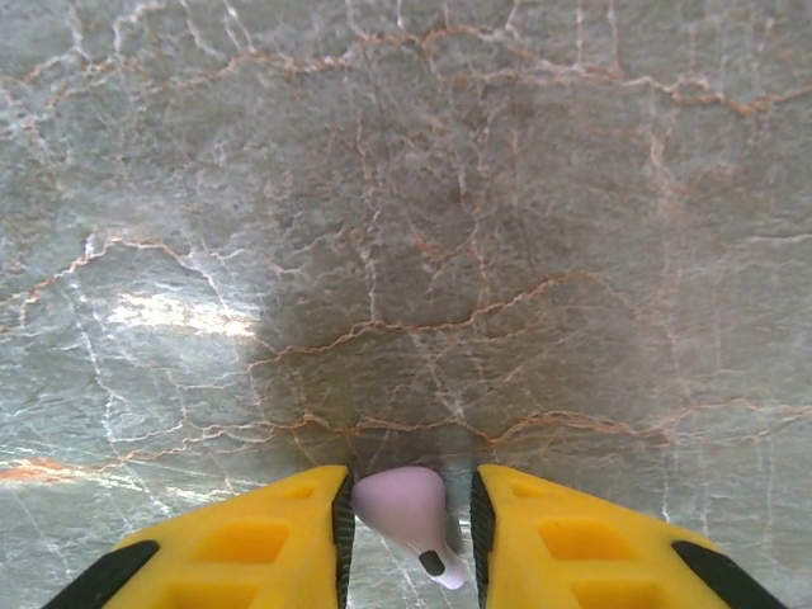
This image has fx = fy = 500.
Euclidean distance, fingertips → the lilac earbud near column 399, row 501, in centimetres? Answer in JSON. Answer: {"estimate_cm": 0.7}
